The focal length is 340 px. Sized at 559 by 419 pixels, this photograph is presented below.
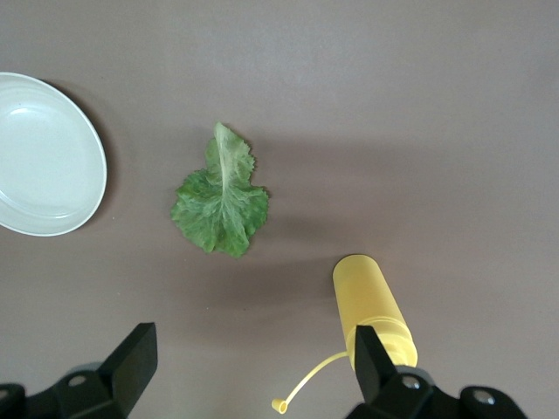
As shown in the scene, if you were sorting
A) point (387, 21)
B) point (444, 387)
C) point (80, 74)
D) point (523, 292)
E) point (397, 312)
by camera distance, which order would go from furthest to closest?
point (444, 387) > point (523, 292) > point (80, 74) > point (387, 21) > point (397, 312)

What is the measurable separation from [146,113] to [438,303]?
0.466m

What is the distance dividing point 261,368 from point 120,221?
1.005 feet

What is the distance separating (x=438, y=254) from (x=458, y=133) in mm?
159

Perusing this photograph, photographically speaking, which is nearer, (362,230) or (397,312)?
(397,312)

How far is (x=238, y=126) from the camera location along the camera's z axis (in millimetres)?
411

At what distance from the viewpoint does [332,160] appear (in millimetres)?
419

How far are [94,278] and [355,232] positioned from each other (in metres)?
0.376

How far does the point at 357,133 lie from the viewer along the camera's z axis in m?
0.408

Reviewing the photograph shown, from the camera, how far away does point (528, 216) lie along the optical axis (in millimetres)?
432

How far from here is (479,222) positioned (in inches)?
17.19

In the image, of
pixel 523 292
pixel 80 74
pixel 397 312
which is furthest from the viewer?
pixel 523 292

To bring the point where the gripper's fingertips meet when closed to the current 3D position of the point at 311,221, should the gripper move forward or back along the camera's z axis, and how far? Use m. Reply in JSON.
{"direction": "forward", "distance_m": 0.282}

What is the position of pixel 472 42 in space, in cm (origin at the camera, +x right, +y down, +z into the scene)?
(21.1, -18.7, 37.1)

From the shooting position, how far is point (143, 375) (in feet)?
0.444

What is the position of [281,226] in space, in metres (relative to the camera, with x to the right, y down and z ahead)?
(0.000, 0.021, 0.450)

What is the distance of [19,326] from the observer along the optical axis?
51.7cm

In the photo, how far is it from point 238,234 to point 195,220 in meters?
0.060

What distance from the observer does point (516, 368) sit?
507 millimetres

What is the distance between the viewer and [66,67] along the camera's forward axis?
396mm

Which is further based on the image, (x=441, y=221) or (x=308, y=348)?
(x=308, y=348)

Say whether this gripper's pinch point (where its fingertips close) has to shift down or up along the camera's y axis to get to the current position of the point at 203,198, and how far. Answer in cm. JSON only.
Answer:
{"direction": "up", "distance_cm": 7.5}

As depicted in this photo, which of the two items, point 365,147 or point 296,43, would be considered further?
point 365,147

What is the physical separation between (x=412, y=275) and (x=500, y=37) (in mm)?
303

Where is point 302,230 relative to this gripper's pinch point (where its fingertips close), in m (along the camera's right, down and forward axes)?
(0.039, -0.033, 0.287)

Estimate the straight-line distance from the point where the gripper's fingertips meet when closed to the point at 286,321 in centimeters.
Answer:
34.9

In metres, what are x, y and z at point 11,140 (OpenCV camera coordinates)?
(-0.339, -0.088, 0.420)
